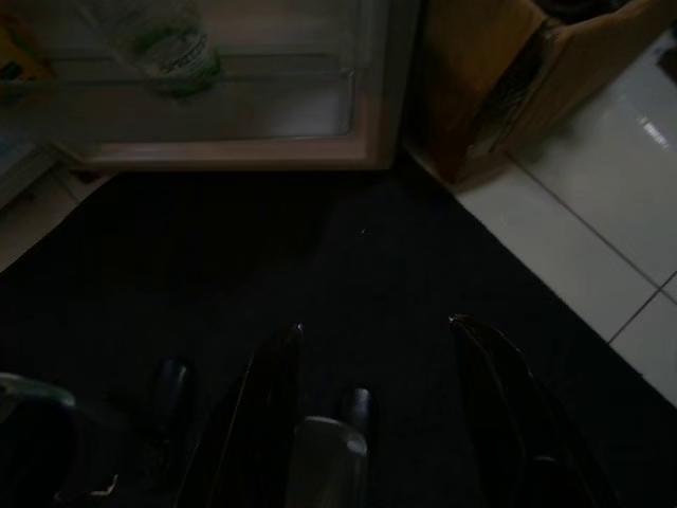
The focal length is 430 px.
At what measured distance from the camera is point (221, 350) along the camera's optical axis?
0.660 meters

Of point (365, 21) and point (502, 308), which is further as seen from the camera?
point (502, 308)

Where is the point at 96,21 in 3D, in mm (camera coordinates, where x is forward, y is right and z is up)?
(251, -143, 136)

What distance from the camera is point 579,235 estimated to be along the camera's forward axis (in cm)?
67.7

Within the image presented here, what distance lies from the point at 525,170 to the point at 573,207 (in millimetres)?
98

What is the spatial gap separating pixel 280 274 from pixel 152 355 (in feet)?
0.774

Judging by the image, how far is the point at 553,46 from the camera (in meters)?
0.370

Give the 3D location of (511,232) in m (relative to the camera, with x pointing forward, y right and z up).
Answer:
(0.680, 0.281, 0.029)

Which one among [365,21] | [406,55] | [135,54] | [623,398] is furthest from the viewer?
[623,398]

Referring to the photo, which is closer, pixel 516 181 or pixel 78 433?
pixel 78 433

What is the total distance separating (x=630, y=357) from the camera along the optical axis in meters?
0.635

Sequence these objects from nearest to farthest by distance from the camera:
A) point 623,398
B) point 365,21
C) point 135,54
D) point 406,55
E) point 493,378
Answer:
point 493,378 → point 135,54 → point 365,21 → point 406,55 → point 623,398

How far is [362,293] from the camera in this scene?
2.184ft

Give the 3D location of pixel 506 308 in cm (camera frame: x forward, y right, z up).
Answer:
(65.6, 26.3, -9.1)

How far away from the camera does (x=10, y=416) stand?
12.74 inches

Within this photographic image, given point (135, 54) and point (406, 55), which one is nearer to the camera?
point (135, 54)

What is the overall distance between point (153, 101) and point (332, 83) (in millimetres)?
144

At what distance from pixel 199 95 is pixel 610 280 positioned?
25.72 inches

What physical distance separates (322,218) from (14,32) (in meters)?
0.441

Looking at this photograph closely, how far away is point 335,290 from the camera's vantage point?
66.9 cm

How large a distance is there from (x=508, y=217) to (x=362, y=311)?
28.2 centimetres

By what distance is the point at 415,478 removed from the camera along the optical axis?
607 mm

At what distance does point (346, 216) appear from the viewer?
69.0 centimetres
